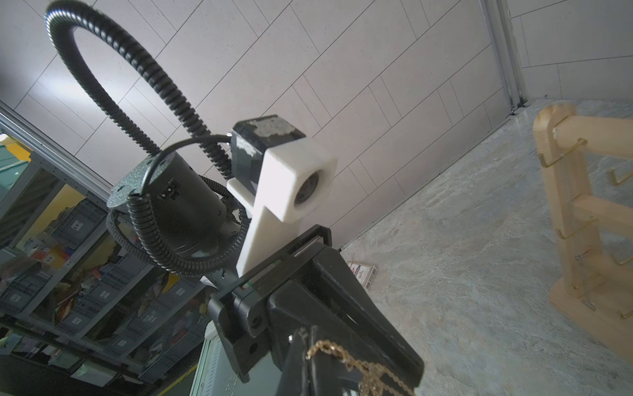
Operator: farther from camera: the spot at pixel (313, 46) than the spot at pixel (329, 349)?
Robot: Yep
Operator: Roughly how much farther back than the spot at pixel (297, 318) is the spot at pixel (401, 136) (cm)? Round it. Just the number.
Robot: 55
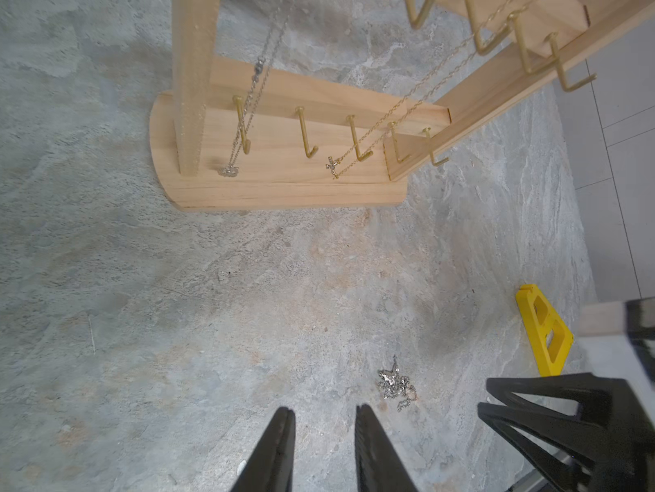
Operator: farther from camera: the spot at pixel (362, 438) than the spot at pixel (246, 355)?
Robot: Nope
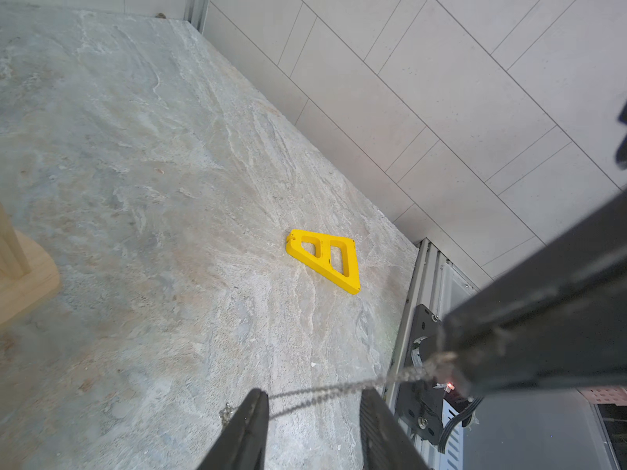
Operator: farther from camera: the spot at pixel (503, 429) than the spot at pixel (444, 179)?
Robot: Nope
